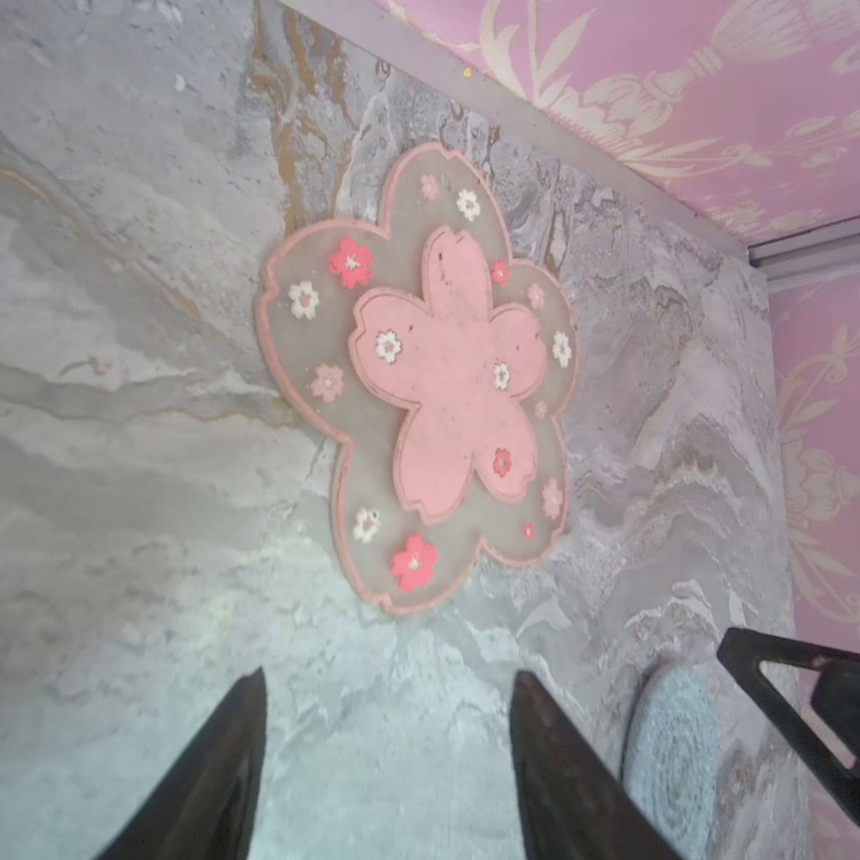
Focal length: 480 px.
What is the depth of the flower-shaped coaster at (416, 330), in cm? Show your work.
True span ≈ 12.1 cm
Edges: (378, 225), (501, 559)
Span in pixels = sqrt((501 - 378)^2 + (559 - 225)^2) = 356 px
Distance from the camera = focal length * true span / span in pixels = 480 * 12.1 / 356 = 16.3 cm
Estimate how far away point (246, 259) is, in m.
0.132
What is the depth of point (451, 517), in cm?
17.1
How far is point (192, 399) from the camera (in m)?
0.121
